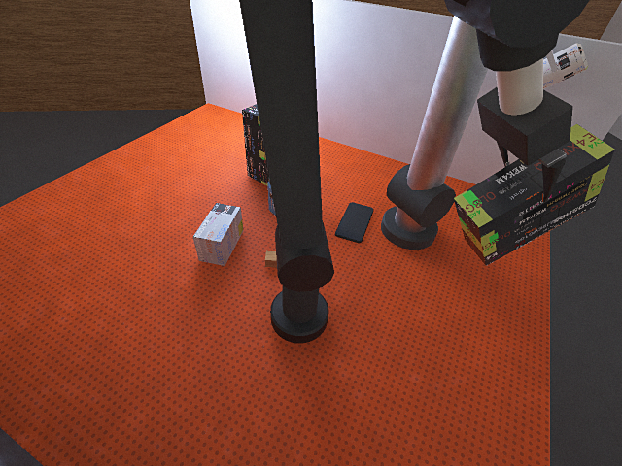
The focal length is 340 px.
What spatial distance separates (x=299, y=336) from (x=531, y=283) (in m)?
0.57

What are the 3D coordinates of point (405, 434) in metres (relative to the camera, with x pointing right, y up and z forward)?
(0.153, -0.325, 0.546)

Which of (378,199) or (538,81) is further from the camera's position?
(378,199)

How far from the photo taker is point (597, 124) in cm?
84.8

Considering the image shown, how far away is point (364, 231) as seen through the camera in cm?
88.0

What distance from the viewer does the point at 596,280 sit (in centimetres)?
178.2

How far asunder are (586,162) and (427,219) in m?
0.35

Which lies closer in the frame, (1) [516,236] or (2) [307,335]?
(1) [516,236]

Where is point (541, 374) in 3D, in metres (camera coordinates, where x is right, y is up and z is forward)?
(0.432, -0.264, 0.633)

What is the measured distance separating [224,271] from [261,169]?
0.35m

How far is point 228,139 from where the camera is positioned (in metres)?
1.21

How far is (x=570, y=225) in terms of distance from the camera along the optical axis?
2101 mm

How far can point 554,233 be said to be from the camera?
6.689 feet

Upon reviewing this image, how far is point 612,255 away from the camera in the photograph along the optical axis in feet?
6.32

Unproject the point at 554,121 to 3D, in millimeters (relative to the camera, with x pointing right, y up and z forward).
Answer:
(267, 122, 370)

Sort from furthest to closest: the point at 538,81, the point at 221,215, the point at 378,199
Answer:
1. the point at 378,199
2. the point at 221,215
3. the point at 538,81

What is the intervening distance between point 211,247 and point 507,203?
0.57 m

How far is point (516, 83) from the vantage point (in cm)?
35.7

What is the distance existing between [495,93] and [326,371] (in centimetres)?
50.9

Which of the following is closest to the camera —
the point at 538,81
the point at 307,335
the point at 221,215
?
the point at 538,81

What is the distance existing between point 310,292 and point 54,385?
0.46 metres

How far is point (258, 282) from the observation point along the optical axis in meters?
0.75
